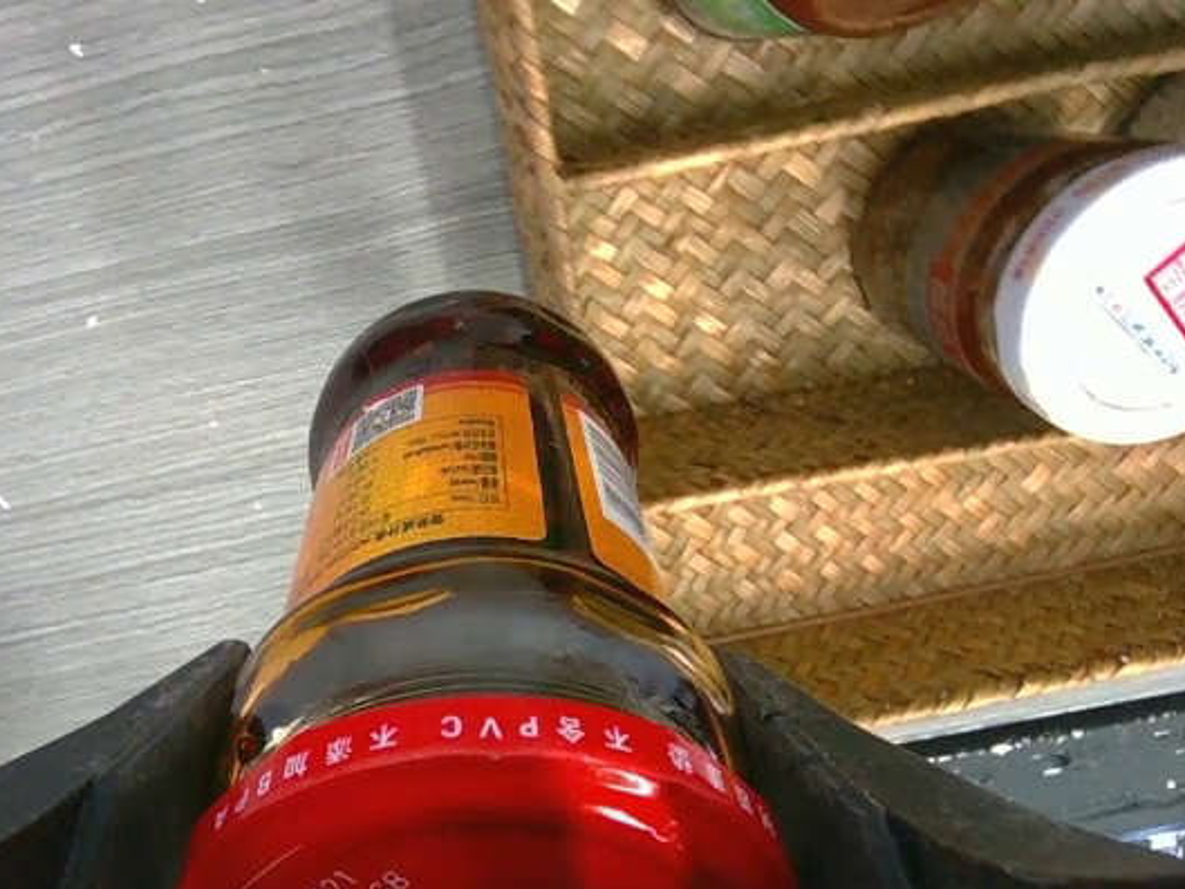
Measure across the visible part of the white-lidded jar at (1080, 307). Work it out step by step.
Physical span ≈ 6.1 cm
Edge pixels: (1070, 430), (1094, 142)
Span in pixels = √((1094 − 1070)² + (430 − 142)²) = 289 px
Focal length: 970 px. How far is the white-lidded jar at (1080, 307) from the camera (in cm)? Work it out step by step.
Depth = focal length × physical span ÷ span in pixels = 970 × 6.1 ÷ 289 = 20.5 cm
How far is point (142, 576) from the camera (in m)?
0.324
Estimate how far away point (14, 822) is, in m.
0.076
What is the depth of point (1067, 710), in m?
0.371
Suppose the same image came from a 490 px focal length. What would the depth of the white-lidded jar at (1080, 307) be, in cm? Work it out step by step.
Depth = focal length × physical span ÷ span in pixels = 490 × 6.1 ÷ 289 = 10.3 cm
